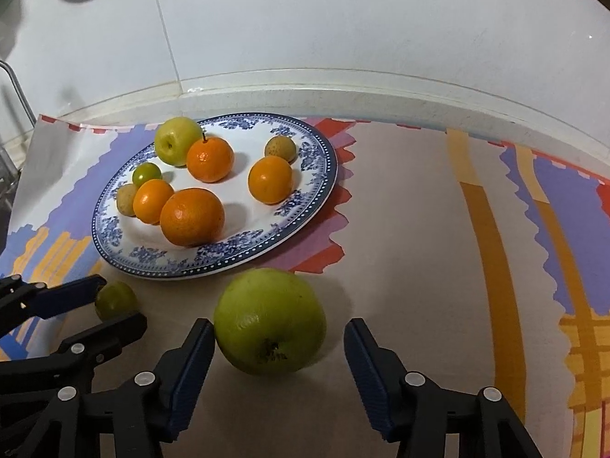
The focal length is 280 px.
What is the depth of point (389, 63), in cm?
22.3
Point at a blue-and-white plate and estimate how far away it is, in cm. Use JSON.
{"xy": [136, 247], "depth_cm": 18.5}
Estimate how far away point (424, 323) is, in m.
0.136
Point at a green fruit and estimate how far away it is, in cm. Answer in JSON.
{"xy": [269, 313], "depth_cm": 10.5}
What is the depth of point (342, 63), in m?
0.238
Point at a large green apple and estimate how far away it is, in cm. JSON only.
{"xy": [177, 134], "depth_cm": 23.1}
